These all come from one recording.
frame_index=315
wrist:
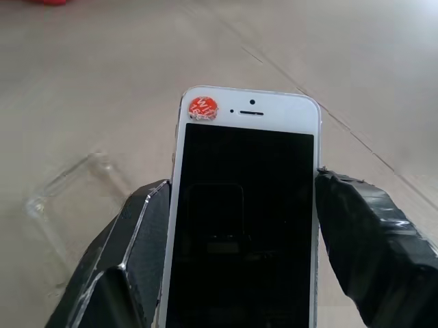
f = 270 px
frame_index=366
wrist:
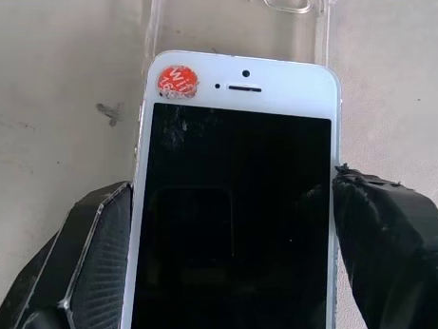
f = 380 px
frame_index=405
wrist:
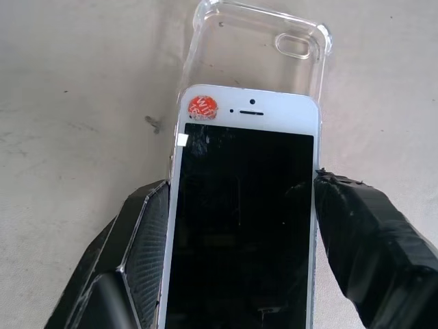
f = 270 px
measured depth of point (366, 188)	7.6 centimetres
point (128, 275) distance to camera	6.0 centimetres
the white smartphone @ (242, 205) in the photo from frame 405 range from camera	9.7 centimetres
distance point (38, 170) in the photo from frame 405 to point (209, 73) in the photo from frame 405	7.8 centimetres
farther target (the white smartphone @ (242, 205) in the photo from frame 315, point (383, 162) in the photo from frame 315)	point (383, 162) in the photo from frame 315
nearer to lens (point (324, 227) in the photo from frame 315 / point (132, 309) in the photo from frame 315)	point (132, 309) in the photo from frame 315
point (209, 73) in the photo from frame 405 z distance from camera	11.4 centimetres
